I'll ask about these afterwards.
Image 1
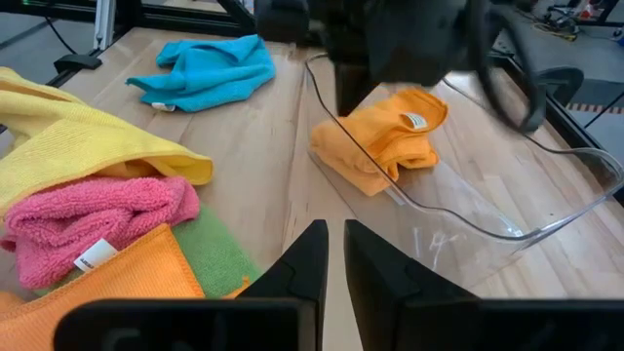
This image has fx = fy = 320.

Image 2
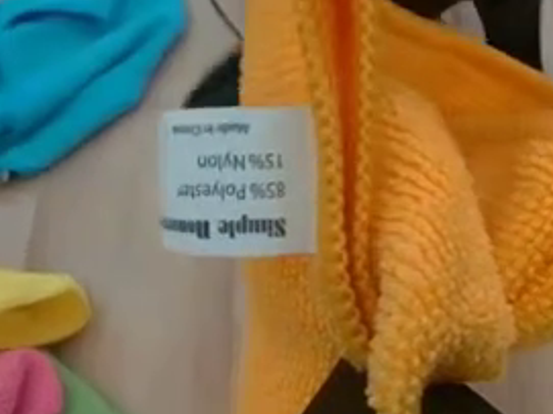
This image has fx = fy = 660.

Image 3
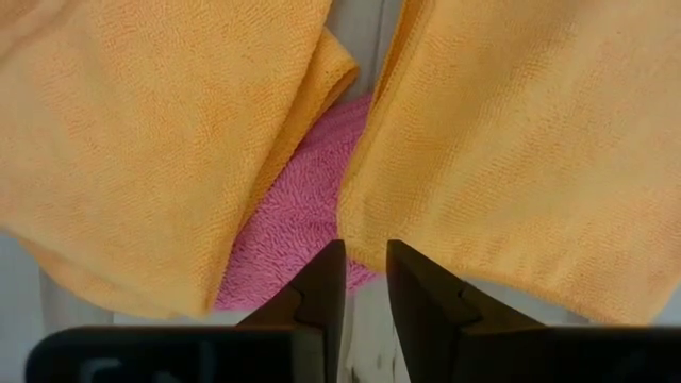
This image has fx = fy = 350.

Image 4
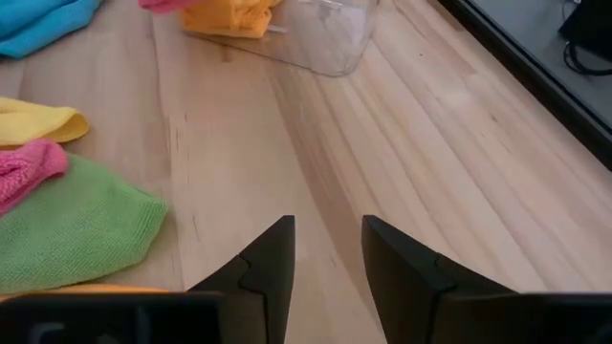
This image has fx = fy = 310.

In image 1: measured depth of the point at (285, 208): 31.9 cm
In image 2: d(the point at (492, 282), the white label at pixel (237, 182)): 3.9 cm
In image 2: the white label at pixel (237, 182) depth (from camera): 9.4 cm
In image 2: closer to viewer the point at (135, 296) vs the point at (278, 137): the point at (278, 137)
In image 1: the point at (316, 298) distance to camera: 6.1 cm
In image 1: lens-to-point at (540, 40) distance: 325.0 cm
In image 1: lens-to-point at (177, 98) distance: 41.5 cm
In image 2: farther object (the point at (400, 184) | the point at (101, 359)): the point at (101, 359)
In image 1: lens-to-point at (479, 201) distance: 35.1 cm
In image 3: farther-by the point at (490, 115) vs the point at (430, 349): 7.9 cm
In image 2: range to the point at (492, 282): 9.1 cm
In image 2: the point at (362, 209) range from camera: 9.1 cm
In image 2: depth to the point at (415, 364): 8.1 cm
